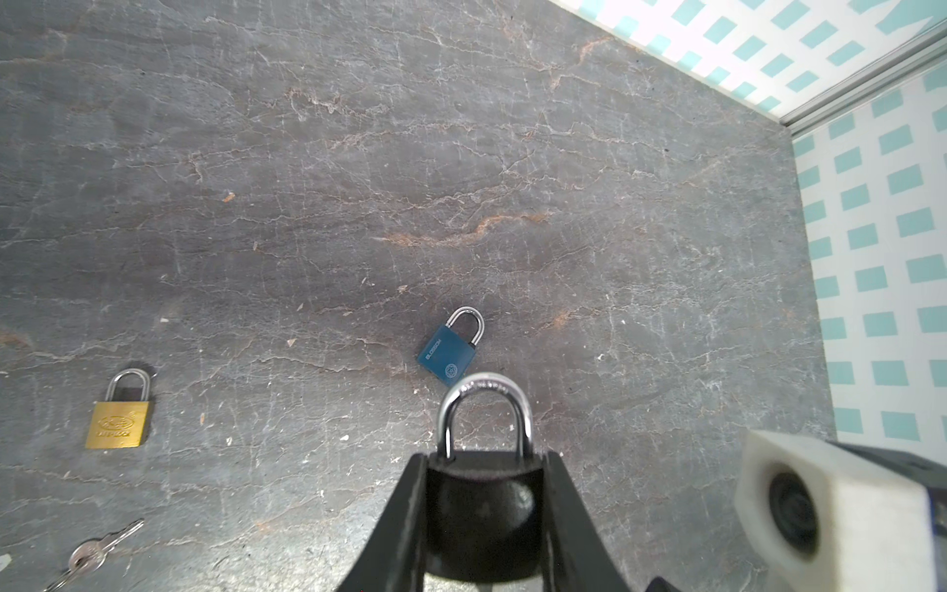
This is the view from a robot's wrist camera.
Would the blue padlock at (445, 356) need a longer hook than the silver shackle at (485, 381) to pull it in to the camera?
yes
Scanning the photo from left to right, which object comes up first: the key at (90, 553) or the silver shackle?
the key
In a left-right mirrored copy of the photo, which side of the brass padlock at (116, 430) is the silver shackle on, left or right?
left
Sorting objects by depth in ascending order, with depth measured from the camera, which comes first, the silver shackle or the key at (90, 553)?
the silver shackle
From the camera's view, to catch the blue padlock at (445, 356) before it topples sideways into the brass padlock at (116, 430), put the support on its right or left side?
left
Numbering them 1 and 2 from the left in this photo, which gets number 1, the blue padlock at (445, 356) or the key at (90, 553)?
the key
